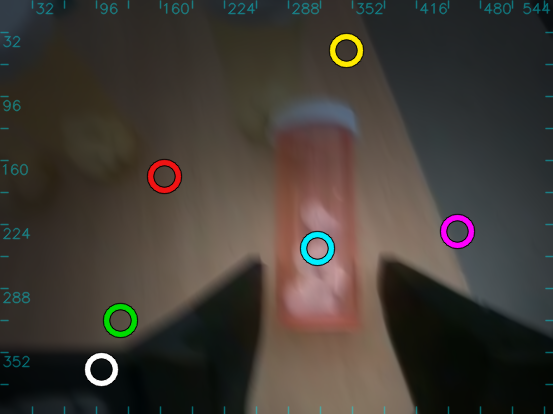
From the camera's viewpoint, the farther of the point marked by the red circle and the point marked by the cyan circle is the point marked by the red circle.
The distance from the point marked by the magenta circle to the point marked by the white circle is 1229 millimeters.
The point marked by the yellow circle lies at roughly 145 millimeters from the camera.
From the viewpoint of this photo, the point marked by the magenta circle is 1121 millimeters away.
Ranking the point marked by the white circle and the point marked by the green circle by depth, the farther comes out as the point marked by the green circle.
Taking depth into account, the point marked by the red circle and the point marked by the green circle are 49 millimeters apart.
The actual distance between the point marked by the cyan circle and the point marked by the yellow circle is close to 84 millimeters.
